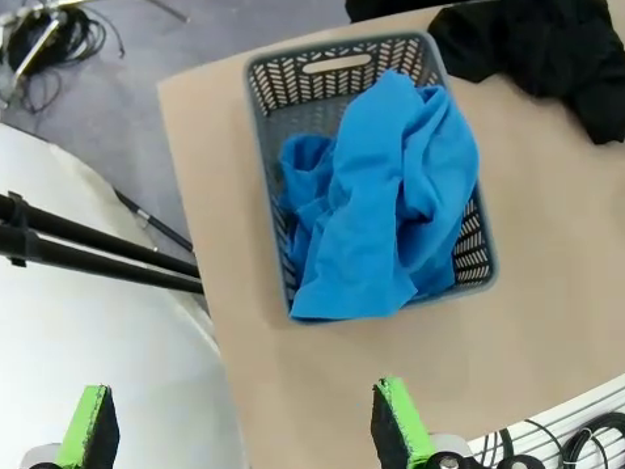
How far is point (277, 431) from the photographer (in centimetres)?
56.1

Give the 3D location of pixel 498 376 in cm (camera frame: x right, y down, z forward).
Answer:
(24.3, 18.0, 56.5)

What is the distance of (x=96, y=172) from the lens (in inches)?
61.62

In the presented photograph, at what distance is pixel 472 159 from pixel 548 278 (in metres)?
0.264

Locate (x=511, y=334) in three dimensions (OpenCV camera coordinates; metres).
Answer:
(0.261, 0.126, 0.573)

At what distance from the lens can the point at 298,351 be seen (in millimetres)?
578

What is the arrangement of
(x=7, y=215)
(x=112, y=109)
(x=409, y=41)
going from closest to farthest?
(x=7, y=215) → (x=409, y=41) → (x=112, y=109)

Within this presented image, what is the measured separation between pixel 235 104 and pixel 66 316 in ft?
1.628

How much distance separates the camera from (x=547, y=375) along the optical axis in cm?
56.3

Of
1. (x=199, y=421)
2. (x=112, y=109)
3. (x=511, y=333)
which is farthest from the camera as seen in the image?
(x=112, y=109)

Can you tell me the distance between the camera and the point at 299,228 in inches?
20.30

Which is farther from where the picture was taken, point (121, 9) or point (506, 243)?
point (121, 9)

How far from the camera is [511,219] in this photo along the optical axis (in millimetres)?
598

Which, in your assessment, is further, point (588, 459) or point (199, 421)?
point (199, 421)

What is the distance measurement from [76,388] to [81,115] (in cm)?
128.8

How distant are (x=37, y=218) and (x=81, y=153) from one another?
134.0cm

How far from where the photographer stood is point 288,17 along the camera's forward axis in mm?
1622

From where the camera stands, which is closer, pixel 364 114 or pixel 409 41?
pixel 364 114

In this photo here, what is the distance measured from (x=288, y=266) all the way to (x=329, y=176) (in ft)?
0.349

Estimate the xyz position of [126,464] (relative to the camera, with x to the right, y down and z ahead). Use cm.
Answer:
(-28.1, 35.2, 63.0)

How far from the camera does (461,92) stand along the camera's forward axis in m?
0.630

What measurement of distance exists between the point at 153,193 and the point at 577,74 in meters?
1.328

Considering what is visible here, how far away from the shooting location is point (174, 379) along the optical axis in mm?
977
